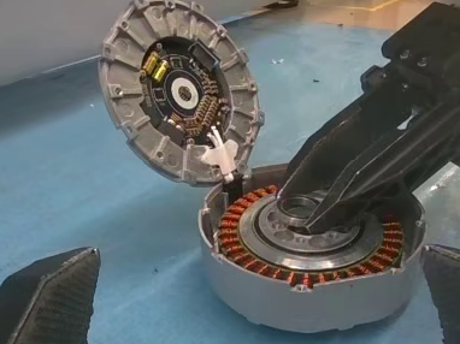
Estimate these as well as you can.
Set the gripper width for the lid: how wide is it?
Approx. 9.0 centimetres.
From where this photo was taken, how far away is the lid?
Approx. 22.8 centimetres.
